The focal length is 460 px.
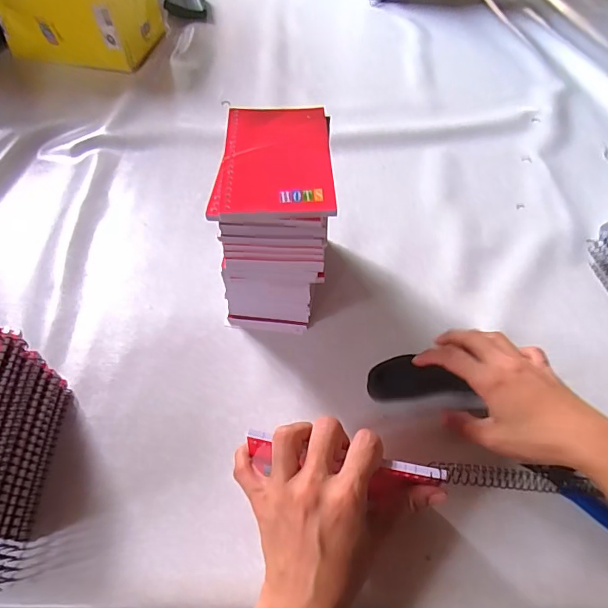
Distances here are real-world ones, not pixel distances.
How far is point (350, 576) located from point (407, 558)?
8.0 centimetres

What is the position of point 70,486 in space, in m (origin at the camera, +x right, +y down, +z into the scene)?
(-0.184, 0.144, 0.361)

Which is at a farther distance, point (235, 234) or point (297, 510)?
point (235, 234)

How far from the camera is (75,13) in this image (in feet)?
2.219

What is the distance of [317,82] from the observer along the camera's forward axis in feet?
2.435

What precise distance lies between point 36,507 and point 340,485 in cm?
23.8

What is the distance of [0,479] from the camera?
0.311 m

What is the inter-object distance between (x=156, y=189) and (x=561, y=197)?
51.3cm

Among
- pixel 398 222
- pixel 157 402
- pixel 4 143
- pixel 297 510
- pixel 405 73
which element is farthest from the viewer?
pixel 405 73

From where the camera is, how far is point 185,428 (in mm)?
392

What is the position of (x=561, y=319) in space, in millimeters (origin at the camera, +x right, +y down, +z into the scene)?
(260, 16, 463)

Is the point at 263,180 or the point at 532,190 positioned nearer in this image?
the point at 263,180

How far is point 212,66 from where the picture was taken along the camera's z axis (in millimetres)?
766

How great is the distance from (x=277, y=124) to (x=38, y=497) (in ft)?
1.133

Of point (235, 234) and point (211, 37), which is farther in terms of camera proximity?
point (211, 37)

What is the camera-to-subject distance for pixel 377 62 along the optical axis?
30.49 inches

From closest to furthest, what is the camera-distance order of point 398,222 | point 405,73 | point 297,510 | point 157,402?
point 297,510 < point 157,402 < point 398,222 < point 405,73

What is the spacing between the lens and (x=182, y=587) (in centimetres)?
31.9

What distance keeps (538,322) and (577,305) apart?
0.048 m

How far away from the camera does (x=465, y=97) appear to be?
0.707 metres

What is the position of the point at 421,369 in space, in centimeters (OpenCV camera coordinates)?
(10.3, 5.8, 40.4)

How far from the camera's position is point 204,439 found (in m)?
0.386

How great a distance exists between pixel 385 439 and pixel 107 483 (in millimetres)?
230
